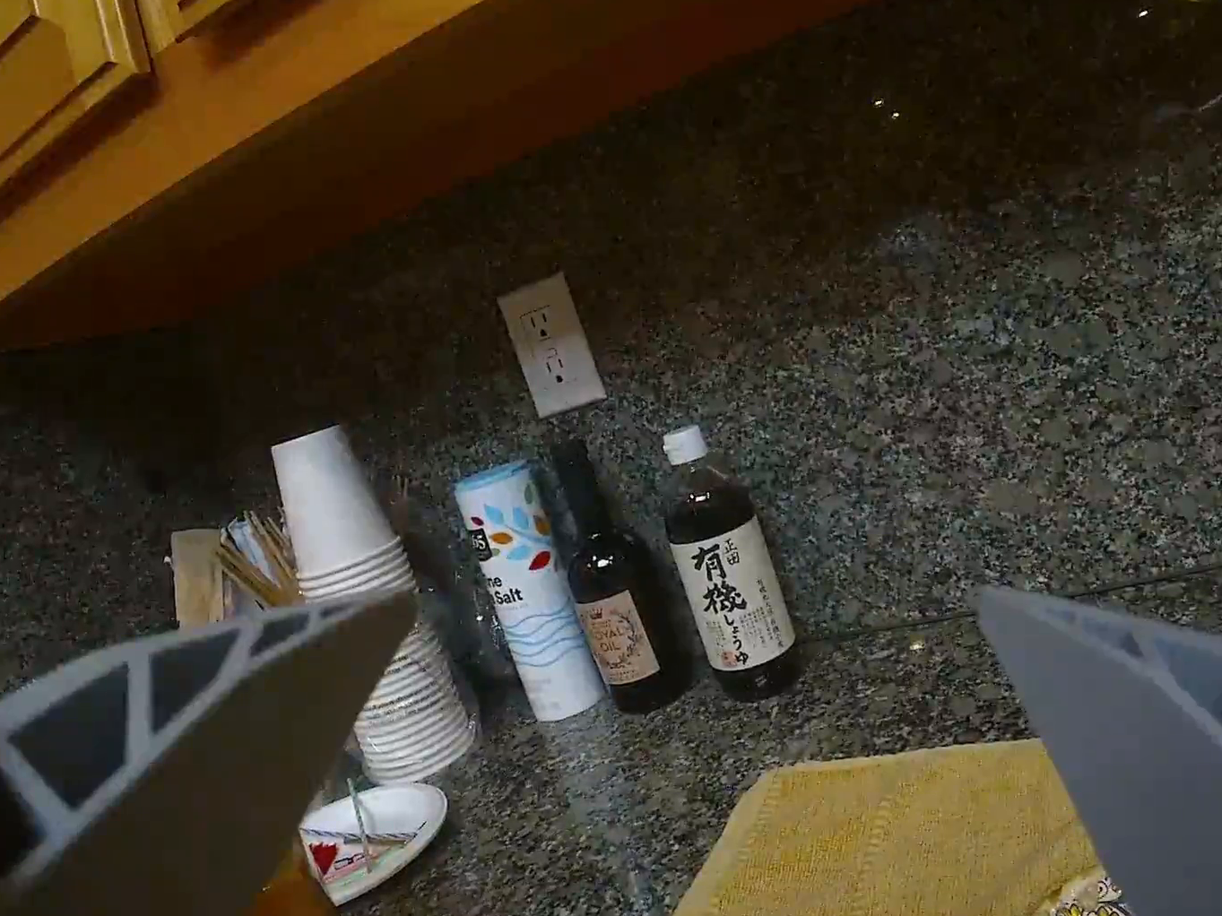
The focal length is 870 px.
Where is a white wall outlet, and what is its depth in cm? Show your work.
Location: (539, 315)
Edges: (529, 284), (573, 407)
Span in pixels = √((573 - 529)² + (407 - 284)²) = 131 px
Actual span ≈ 11.1 cm
Distance = focal length · actual span / span in pixels = 870 · 11.1 / 131 = 73.7 cm
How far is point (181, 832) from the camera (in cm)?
6.9
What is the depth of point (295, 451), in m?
0.67
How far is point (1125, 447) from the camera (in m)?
0.59
